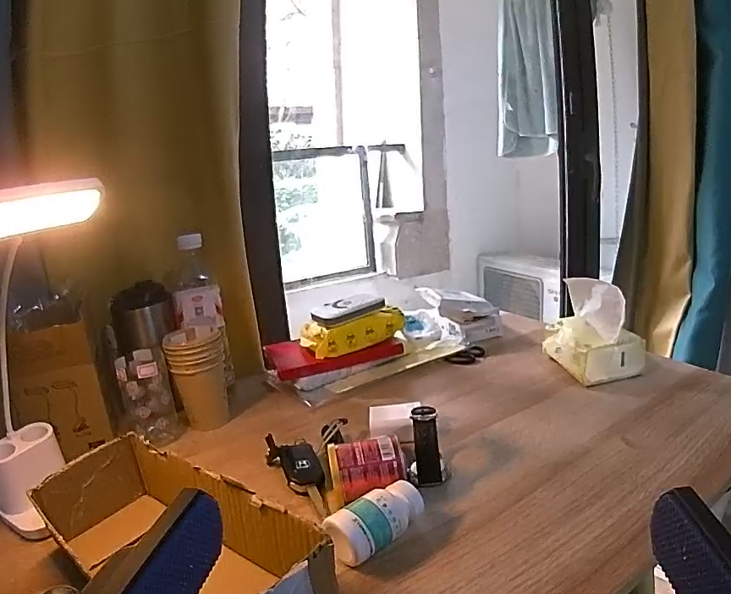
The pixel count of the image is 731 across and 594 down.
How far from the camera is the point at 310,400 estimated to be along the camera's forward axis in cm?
65.3

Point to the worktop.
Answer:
(529, 462)

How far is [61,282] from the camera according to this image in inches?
23.30

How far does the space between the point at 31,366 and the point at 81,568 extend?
0.28 m

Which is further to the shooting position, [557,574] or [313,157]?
[313,157]

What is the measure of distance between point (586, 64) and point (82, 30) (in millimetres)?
1133

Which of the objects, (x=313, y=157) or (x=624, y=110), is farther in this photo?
(x=313, y=157)

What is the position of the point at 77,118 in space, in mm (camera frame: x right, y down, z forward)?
(-375, -231, 570)

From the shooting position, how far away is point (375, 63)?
97.17 inches

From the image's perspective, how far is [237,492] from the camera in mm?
354

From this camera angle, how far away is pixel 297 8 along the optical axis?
7.529 ft

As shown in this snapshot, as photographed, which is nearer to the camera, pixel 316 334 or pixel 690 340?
pixel 316 334

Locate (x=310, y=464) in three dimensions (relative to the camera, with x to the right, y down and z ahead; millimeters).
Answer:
(-54, 157, 476)

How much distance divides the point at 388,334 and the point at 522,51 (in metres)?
1.71

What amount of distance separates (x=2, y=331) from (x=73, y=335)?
87mm

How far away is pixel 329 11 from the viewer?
7.660 ft

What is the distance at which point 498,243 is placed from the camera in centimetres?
282.4

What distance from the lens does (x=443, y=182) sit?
2.60m
